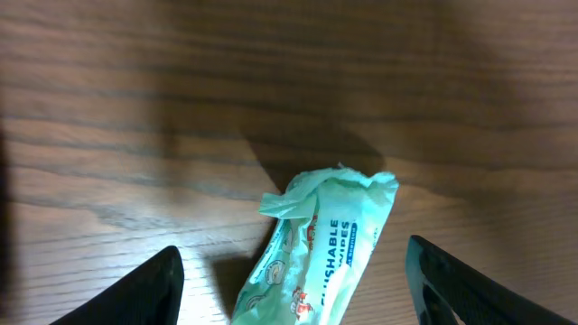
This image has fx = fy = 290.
Which way and how far, horizontally and vertically, to line the fingers up with the green packet at pixel x=331, y=208 (cm)? Answer in JSON. Use signs: + is right and down.
Answer:
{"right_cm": 2, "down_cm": 0}
What's the along-axis gap between the gripper tips and the green packet at pixel x=331, y=208 (cm)? Answer in JSON.
Answer:
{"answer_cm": 3}
